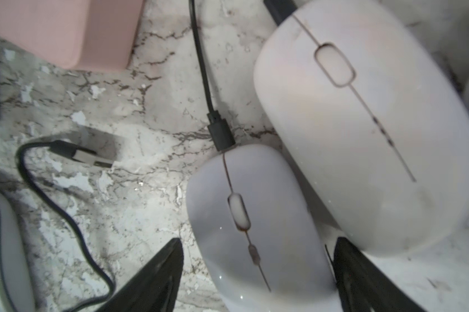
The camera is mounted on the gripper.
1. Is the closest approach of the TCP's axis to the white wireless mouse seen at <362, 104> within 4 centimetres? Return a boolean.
false
